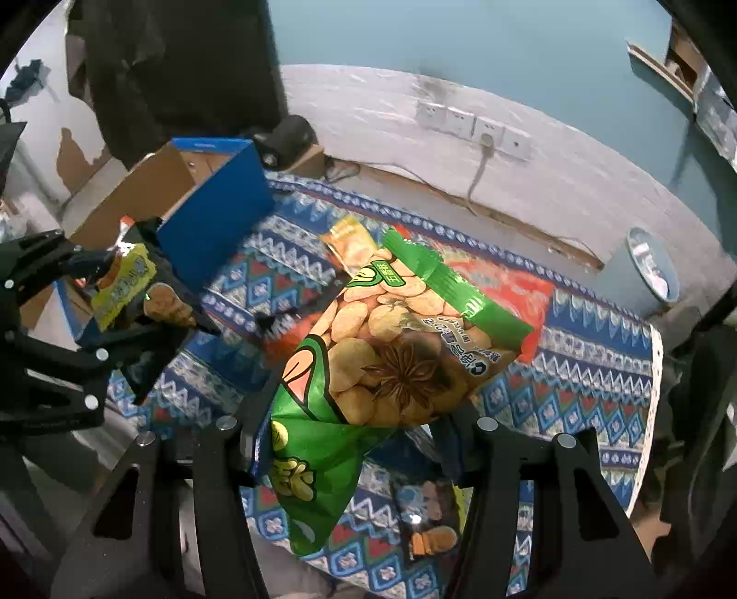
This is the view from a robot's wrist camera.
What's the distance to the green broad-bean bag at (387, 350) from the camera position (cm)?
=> 7.8 cm.
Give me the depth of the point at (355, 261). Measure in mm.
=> 260 mm.
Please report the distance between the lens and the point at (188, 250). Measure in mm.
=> 276 mm.
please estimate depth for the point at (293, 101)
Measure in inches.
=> 32.7 in.
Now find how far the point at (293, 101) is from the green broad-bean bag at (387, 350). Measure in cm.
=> 107.2 cm.
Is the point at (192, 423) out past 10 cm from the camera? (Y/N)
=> Y.
